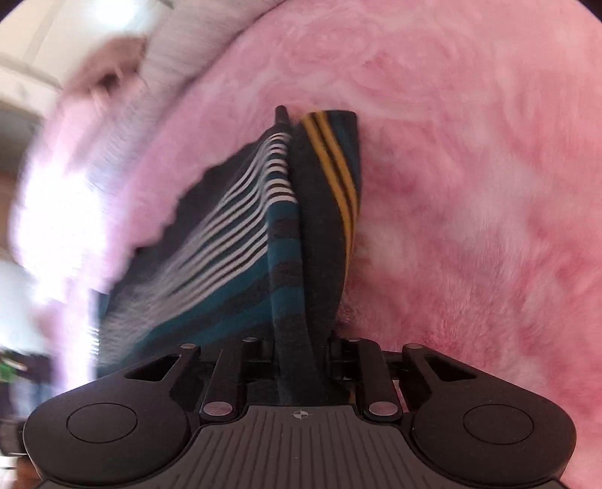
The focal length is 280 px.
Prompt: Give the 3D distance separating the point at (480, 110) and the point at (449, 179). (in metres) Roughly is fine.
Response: 0.05 m

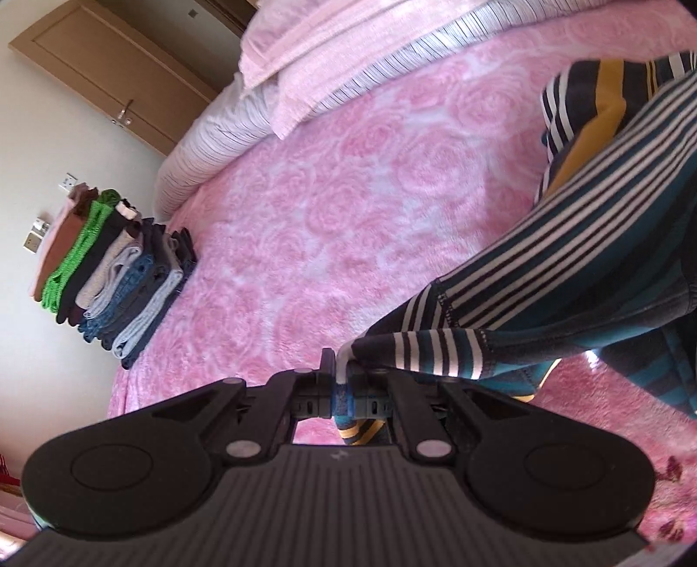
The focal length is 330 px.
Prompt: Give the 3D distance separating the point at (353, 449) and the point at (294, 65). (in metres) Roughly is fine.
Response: 0.58 m

